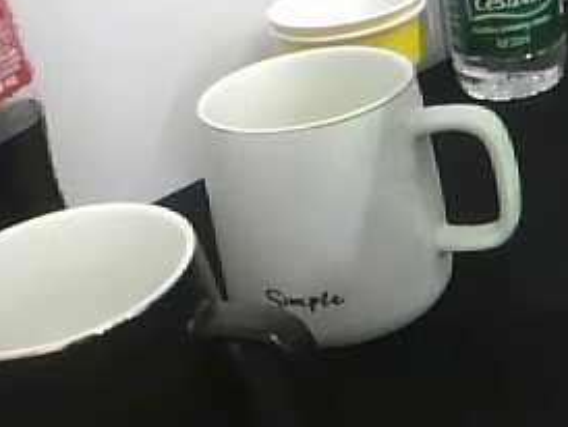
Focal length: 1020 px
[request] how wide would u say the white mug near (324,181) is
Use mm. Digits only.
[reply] 109
